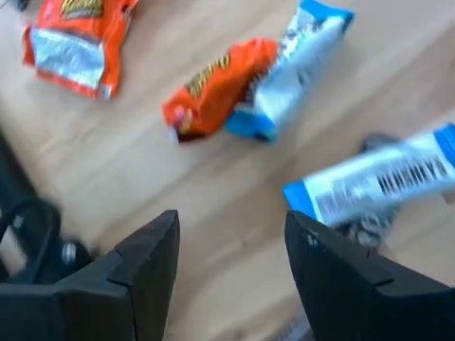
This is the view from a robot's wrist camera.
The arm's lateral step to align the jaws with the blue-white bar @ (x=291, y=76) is 3.7 centimeters right.
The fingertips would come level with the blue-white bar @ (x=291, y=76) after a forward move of 8.5 centimeters.
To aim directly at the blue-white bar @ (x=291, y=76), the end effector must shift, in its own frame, up.
